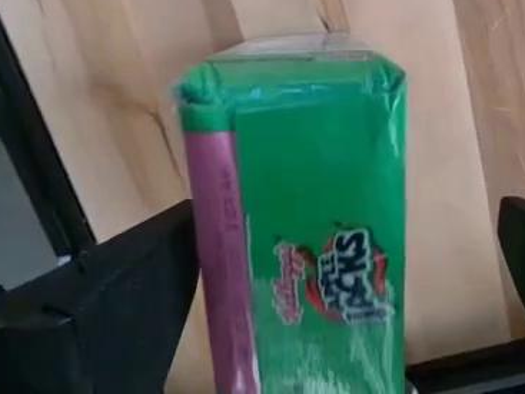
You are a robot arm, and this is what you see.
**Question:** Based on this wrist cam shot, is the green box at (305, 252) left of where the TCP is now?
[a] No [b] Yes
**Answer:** b

